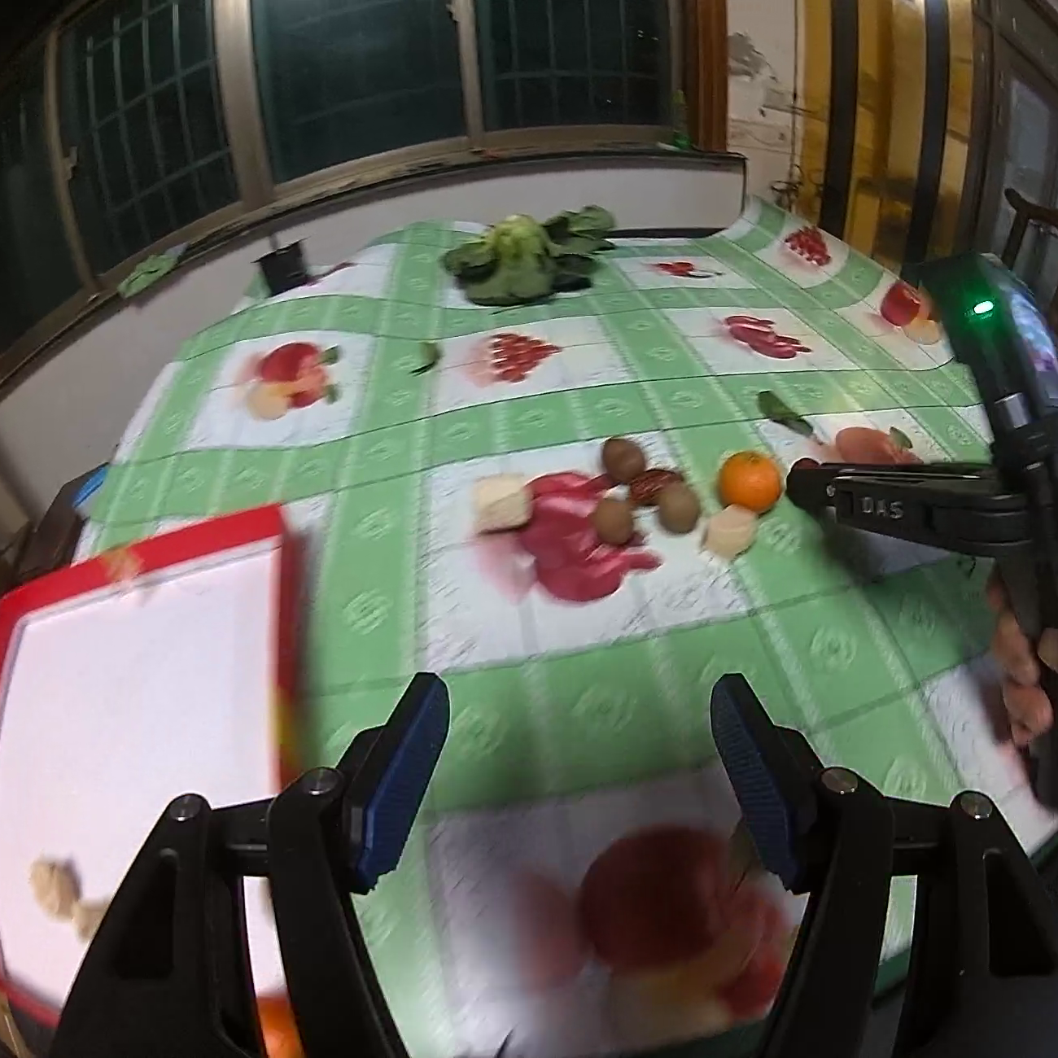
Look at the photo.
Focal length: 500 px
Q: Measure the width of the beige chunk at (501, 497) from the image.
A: I'd estimate 0.026m.
